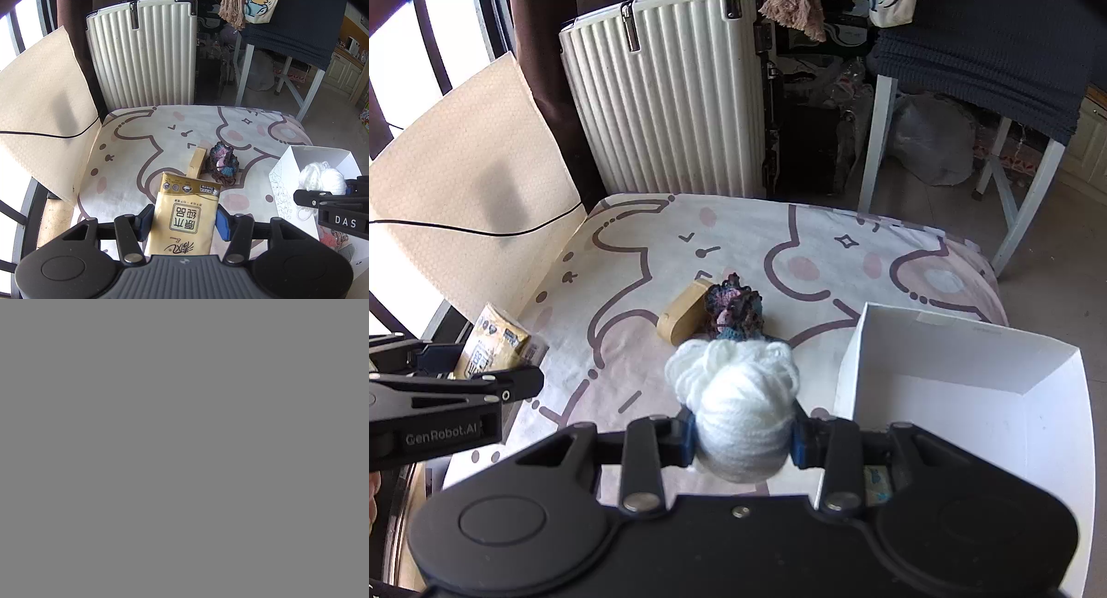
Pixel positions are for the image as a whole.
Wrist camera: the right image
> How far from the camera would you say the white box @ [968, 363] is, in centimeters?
31.4
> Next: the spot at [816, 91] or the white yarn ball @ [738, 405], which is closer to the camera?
white yarn ball @ [738, 405]
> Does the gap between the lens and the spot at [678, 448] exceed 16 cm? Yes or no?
No.
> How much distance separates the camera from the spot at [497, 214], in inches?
15.0
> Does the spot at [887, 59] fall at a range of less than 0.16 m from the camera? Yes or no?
No.
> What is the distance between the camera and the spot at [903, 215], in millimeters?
878
